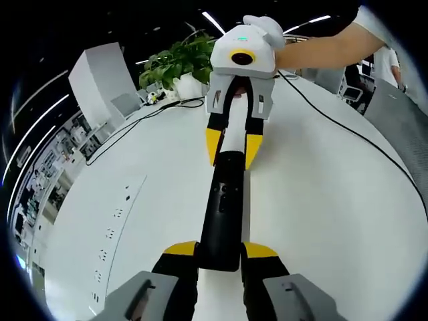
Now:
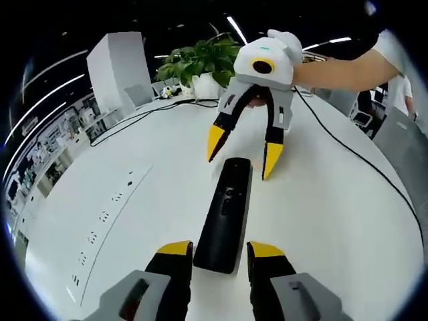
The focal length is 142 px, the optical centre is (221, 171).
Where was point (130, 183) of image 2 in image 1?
[128, 198]
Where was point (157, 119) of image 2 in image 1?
[146, 126]
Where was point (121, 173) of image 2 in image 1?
[118, 188]
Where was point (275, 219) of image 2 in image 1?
[269, 214]
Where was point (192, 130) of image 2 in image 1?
[180, 134]
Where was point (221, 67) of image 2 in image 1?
[199, 65]
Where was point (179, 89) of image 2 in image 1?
[163, 93]
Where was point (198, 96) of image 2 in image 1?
[182, 97]
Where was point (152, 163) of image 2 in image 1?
[146, 174]
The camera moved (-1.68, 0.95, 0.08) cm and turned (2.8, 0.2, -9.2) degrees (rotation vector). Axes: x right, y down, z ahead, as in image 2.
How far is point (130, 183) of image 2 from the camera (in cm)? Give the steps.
Match in image 1: (128, 198)
Lens distortion: too large to triangulate
Estimated depth ≈ 21.8 cm
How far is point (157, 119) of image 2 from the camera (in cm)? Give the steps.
Match in image 1: (146, 126)
Lens distortion: too large to triangulate
Estimated depth ≈ 48.0 cm
